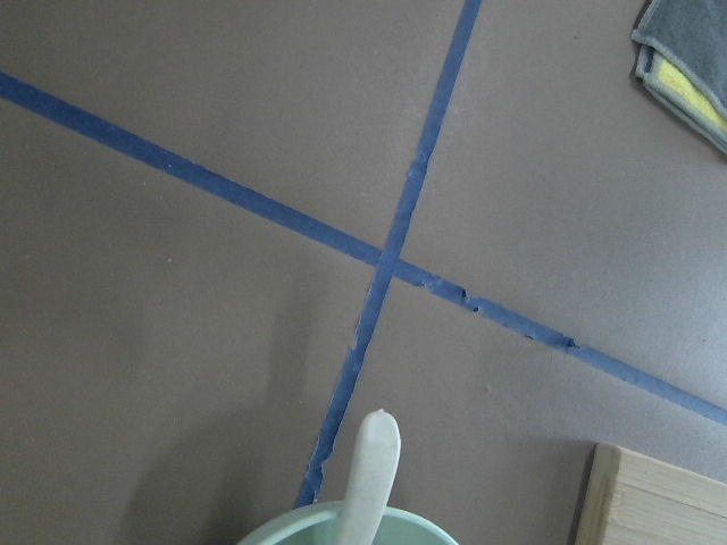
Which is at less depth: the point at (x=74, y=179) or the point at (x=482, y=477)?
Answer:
The point at (x=74, y=179)
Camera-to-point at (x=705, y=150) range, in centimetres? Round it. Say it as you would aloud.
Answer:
Thirty-eight centimetres
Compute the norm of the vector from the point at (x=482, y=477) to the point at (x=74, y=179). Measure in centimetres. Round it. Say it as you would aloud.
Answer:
Twenty-five centimetres
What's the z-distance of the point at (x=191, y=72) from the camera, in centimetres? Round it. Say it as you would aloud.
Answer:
Twenty-four centimetres
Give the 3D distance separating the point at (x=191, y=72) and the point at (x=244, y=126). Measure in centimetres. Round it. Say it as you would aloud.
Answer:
Three centimetres
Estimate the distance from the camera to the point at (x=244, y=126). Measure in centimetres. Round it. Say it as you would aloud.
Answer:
Twenty-five centimetres
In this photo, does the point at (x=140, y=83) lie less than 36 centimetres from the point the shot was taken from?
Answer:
Yes
